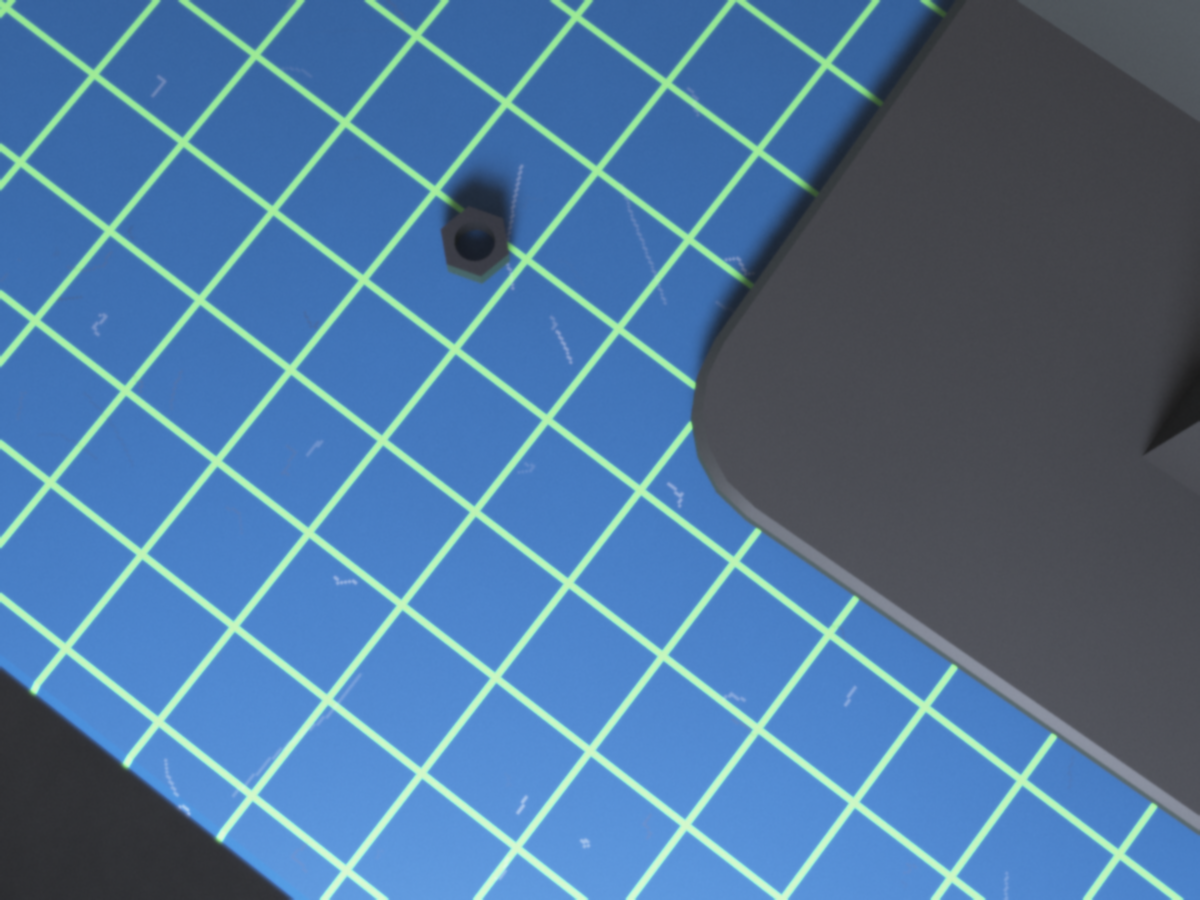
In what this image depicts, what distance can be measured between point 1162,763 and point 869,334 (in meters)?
0.101

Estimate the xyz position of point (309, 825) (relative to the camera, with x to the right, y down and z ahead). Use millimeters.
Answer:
(-57, 74, 436)

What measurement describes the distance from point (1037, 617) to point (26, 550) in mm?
201

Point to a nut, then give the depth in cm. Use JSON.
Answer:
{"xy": [466, 225], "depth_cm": 45.0}

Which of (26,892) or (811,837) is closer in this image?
(811,837)

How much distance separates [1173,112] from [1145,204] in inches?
0.80

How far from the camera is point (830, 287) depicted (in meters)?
0.444

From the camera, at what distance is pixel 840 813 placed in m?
0.437

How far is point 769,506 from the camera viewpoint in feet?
1.433

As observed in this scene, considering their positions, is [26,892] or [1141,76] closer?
[1141,76]

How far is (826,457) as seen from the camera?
0.438 meters

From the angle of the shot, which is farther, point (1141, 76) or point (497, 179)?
point (497, 179)

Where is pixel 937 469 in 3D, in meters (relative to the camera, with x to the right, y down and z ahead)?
(0.067, 0.004, 0.438)

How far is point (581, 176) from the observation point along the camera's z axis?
1.500ft

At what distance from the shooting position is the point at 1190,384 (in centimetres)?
44.1

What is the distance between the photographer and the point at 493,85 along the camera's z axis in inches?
18.11

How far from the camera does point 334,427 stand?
448 millimetres

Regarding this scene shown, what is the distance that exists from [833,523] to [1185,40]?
0.133 metres
